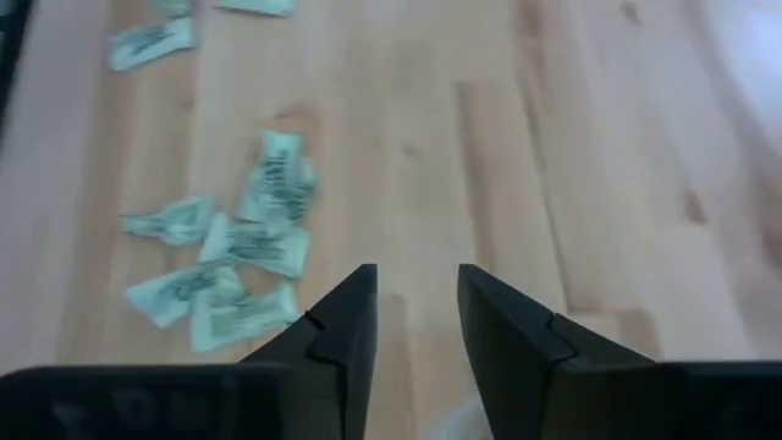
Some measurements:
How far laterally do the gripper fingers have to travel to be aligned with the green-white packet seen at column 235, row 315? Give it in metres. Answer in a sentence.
The lateral offset of the green-white packet seen at column 235, row 315 from the gripper fingertips is 0.096 m left.

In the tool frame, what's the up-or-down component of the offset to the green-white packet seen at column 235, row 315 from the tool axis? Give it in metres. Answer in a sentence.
According to the wrist camera, the green-white packet seen at column 235, row 315 sits relative to the claw's center line at 0.074 m down.

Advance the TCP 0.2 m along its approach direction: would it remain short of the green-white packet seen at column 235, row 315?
No

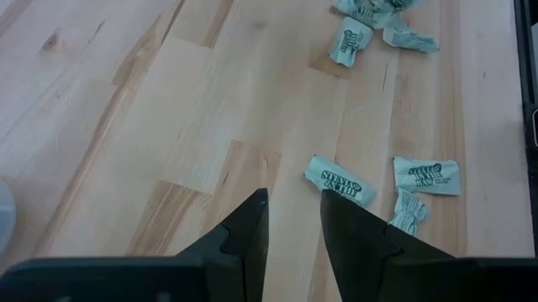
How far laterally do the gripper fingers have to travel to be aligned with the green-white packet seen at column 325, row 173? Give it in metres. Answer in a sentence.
The lateral offset of the green-white packet seen at column 325, row 173 from the gripper fingertips is 0.033 m right.

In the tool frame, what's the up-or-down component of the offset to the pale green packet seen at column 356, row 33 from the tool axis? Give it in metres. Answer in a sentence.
According to the wrist camera, the pale green packet seen at column 356, row 33 sits relative to the claw's center line at 0.076 m up.

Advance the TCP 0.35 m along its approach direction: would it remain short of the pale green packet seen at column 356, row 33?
No

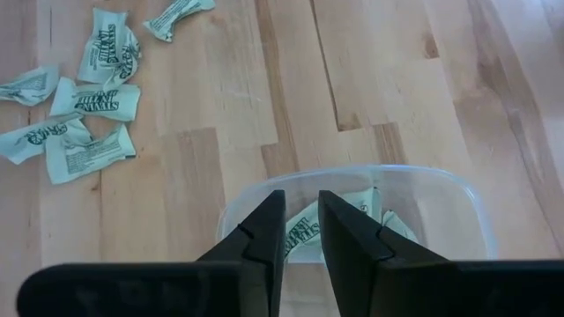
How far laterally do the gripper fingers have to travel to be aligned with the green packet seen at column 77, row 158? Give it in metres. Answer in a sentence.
The lateral offset of the green packet seen at column 77, row 158 from the gripper fingertips is 0.156 m left.

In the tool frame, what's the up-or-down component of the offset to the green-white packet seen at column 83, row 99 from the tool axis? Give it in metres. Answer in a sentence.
According to the wrist camera, the green-white packet seen at column 83, row 99 sits relative to the claw's center line at 0.021 m up.

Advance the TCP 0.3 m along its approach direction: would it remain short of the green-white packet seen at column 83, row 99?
No

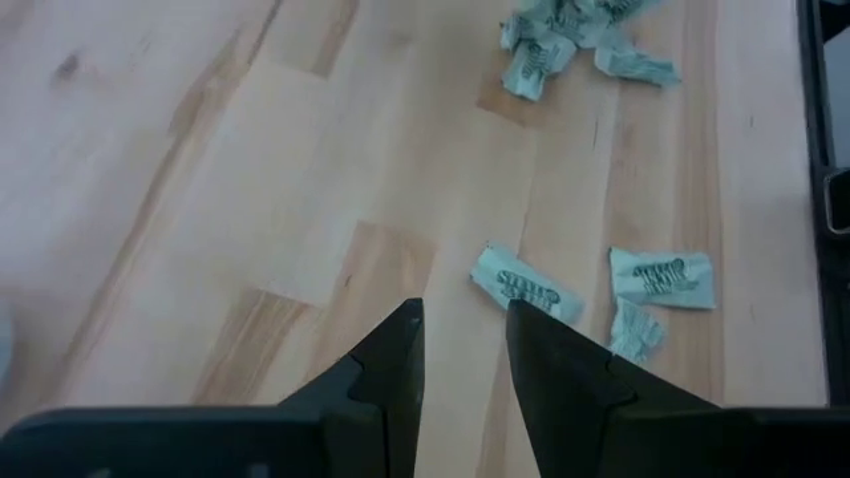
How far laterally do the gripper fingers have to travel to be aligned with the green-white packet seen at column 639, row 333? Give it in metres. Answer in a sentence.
The lateral offset of the green-white packet seen at column 639, row 333 from the gripper fingertips is 0.099 m right.

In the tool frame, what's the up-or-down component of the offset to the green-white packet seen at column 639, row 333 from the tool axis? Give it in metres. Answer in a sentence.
According to the wrist camera, the green-white packet seen at column 639, row 333 sits relative to the claw's center line at 0.064 m down.

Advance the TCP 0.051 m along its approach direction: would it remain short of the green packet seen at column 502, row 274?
Yes

